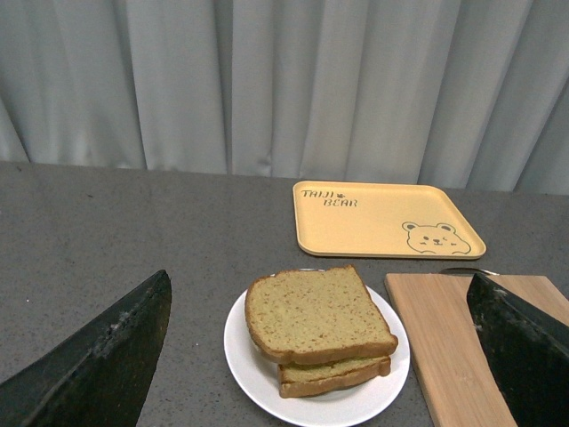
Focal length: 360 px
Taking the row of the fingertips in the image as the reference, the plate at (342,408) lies below it.
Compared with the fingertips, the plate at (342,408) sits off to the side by 4.3 centimetres right.
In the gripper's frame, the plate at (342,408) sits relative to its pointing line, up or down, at 24.4 centimetres down.
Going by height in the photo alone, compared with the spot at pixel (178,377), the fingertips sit higher.
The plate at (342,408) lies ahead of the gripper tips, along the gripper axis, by 11.3 centimetres.
